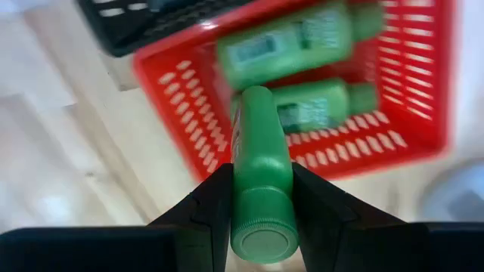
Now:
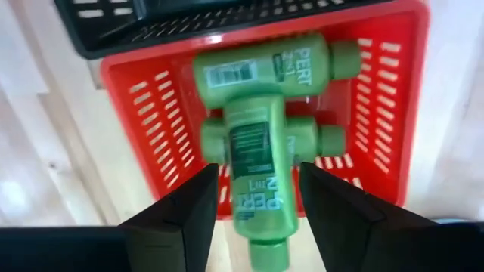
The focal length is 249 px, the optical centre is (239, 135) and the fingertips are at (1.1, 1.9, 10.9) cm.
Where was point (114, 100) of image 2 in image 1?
[148, 92]
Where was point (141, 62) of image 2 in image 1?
[165, 53]
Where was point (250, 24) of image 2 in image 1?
out of view
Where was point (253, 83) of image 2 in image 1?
[278, 54]
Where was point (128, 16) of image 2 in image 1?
[145, 10]
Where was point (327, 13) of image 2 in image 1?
out of view
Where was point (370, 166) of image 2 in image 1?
[407, 117]
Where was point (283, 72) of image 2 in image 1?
[307, 39]
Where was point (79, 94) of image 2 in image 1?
[104, 97]
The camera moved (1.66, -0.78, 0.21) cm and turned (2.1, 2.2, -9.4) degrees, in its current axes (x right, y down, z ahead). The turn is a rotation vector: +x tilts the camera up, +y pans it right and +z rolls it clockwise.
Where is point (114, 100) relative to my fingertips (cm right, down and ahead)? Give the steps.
Same point in image 1: (148, 92)
Lens distortion: small
Without the rotation = (148, 92) rotated by (-2.1, -2.2, 9.4) degrees = (145, 86)
Shift in x = 145 - 114 = 31 px
Pixels from centre = 145 - 239 = -94 px
Depth = (focal length · move right - pixels from centre · move ahead) / shift = (249 · 1.66 - (-94) · 0.21) / 31 = (413.34 - (-19.74)) / 31 = 433.08 / 31 = 14.0 cm
Right of the camera = (x - centre x) · depth / focal length = (114 - 239) · 14.0 / 249 = -7.0 cm
Down from the camera = (y - centre y) · depth / focal length = (100 - 135) · 14.0 / 249 = -2.0 cm
Offset = (right, down, depth) - fingertips = (-7.0, -2.0, 14.0) - (1.1, 1.9, 10.9) = (-8.1, -3.9, 3.1) cm
Between the fingers? no
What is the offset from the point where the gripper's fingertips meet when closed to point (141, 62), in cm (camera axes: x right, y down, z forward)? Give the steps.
Same point in image 1: (165, 53)
Lens distortion: small
Without the rotation = (165, 53) rotated by (-2.1, -2.2, 9.4) degrees = (169, 50)
Shift in x = 169 - 141 = 28 px
Pixels from centre = 169 - 239 = -70 px
Depth = (focal length · move right - pixels from centre · move ahead) / shift = (249 · 1.66 - (-70) · 0.21) / 28 = (413.34 - (-14.7)) / 28 = 428.04 / 28 = 15.3 cm
Right of the camera = (x - centre x) · depth / focal length = (141 - 239) · 15.3 / 249 = -6.0 cm
Down from the camera = (y - centre y) · depth / focal length = (62 - 135) · 15.3 / 249 = -4.5 cm
Offset = (right, down, depth) - fingertips = (-6.0, -4.5, 15.3) - (1.1, 1.9, 10.9) = (-7.1, -6.4, 4.4) cm
Between the fingers? no
